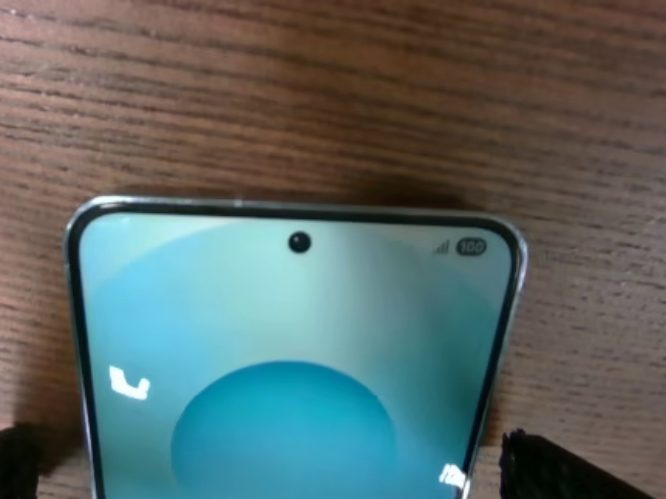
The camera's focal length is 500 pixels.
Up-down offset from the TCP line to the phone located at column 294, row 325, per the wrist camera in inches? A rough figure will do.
The TCP, moving up or down in the tool frame to center on the phone, needs to go 1 inch up.

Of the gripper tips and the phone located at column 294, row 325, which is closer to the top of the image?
The phone located at column 294, row 325 is closer to the top edge than the gripper tips.

